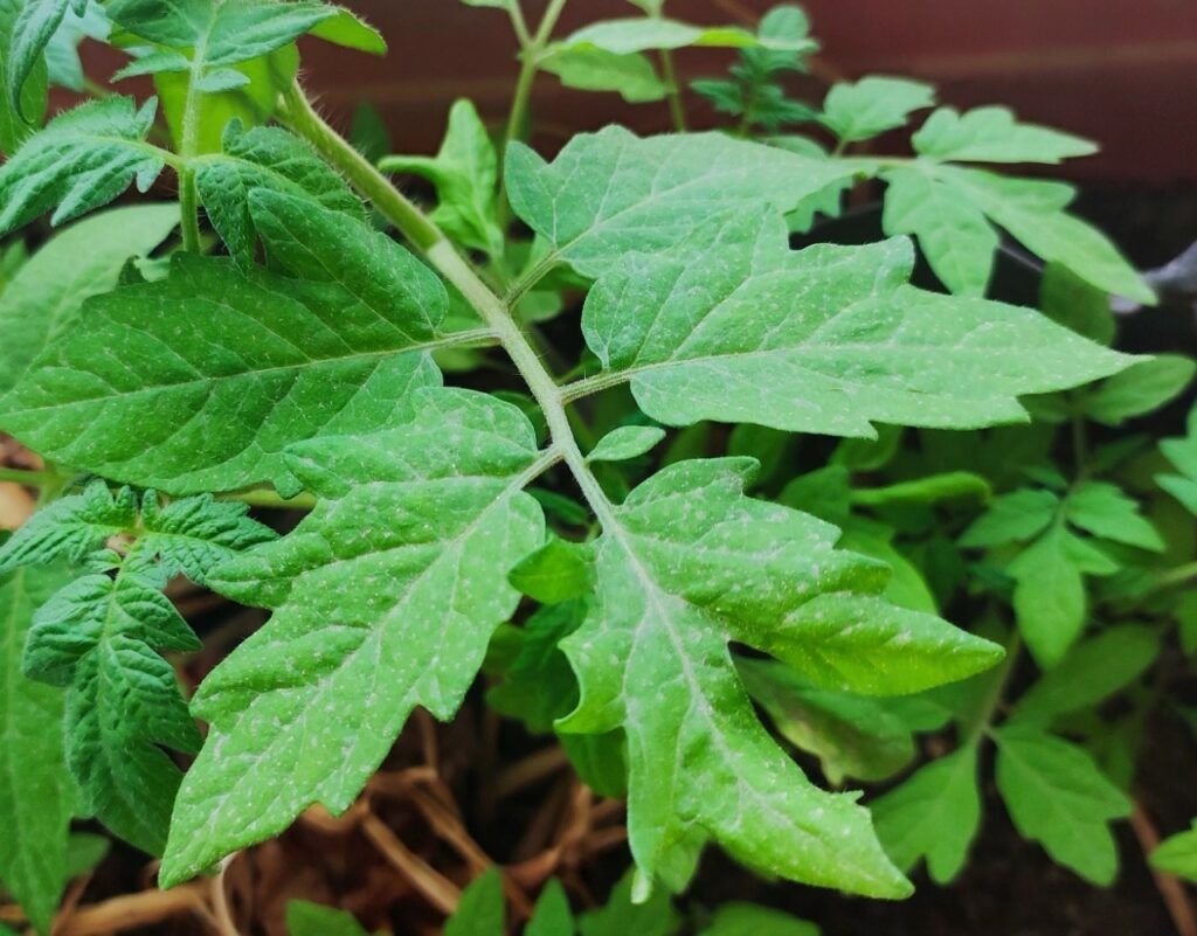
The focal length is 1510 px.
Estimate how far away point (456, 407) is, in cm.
19.5
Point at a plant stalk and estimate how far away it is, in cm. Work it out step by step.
Location: (459, 281)
Opposite edges: (298, 87), (614, 525)
Apparent span = sqrt((614 - 298)^2 + (525 - 87)^2) = 540 px
True span: about 8.2 cm
Distance = focal length * true span / apparent span = 1510 * 8.2 / 540 = 22.9 cm
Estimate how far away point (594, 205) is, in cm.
22.6
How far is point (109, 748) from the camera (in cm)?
19.1
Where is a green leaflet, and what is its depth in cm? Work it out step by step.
Location: (817, 337)
Opposite edges: (583, 312), (1125, 365)
Apparent span = sqrt((1125 - 583)^2 + (365 - 312)^2) = 545 px
True span: about 7.1 cm
Distance = focal length * true span / apparent span = 1510 * 7.1 / 545 = 19.7 cm
